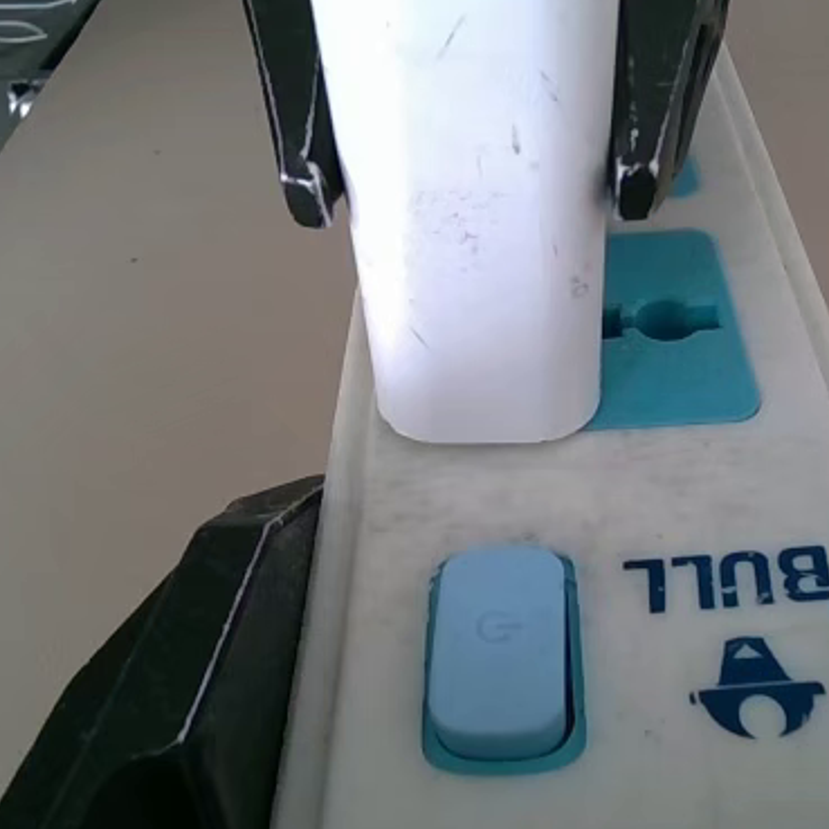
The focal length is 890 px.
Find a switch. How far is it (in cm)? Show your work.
Position in the image: (497, 699)
Opposite edges: (498, 547), (498, 760)
Span in pixels = 760 - 547 = 213 px
Actual span ≈ 1.8 cm
Distance = focal length · actual span / span in pixels = 890 · 1.8 / 213 = 7.5 cm
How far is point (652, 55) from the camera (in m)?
0.080
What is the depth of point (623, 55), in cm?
7.9
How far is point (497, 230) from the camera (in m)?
0.078
